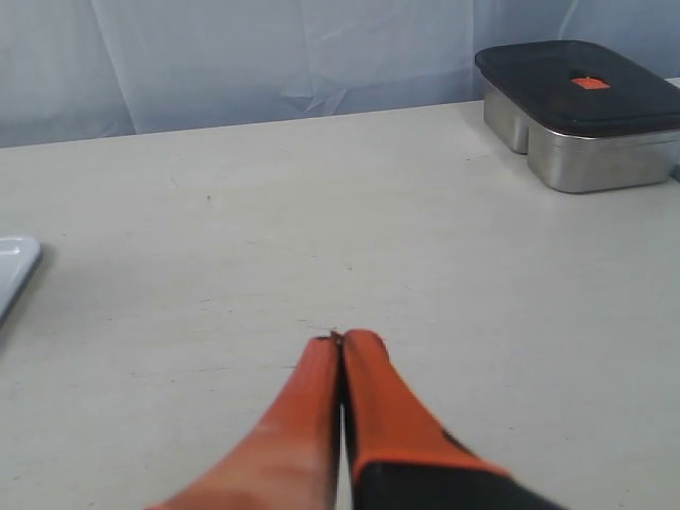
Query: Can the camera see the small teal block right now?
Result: nope
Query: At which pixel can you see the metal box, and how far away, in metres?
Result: (579, 112), 0.473 meters
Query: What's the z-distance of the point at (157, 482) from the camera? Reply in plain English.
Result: Around 0.287 meters.
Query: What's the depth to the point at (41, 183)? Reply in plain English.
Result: The camera is 0.581 meters from the point at (41, 183).
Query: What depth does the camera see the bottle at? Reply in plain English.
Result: This photo doesn't show any bottle.
